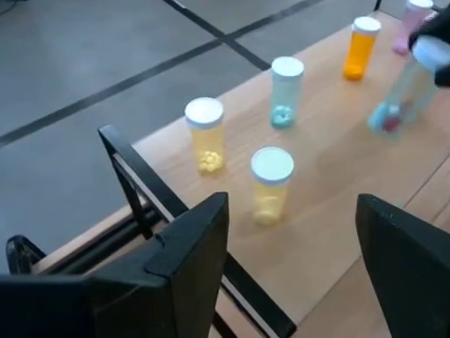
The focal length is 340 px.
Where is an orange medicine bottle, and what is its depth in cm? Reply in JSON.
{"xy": [365, 25], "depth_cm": 33.1}
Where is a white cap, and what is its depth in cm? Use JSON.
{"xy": [271, 158], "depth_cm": 21.5}
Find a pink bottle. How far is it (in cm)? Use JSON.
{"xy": [418, 4], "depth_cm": 37.2}
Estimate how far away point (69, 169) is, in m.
1.487
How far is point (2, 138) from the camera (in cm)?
156.9
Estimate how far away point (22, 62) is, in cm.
192.2
